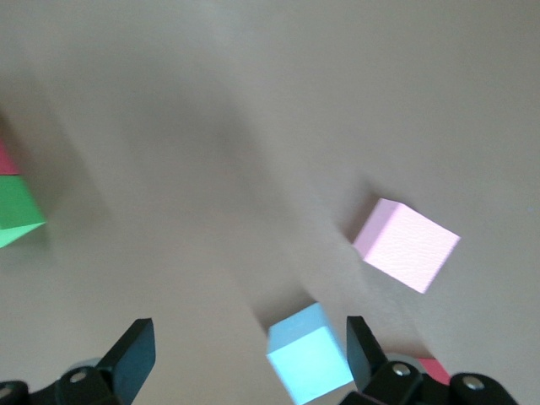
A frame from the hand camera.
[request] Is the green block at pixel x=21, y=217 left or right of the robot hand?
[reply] left
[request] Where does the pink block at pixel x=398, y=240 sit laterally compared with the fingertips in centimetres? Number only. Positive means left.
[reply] -12.4
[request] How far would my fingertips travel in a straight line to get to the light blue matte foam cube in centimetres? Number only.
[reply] 16.7
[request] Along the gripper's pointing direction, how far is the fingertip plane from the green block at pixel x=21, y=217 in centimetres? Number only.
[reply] 17.8
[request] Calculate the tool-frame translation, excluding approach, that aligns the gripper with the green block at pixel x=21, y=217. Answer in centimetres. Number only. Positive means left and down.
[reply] (24.7, -2.6)
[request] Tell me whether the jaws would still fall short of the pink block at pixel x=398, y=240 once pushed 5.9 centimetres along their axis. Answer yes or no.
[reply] yes
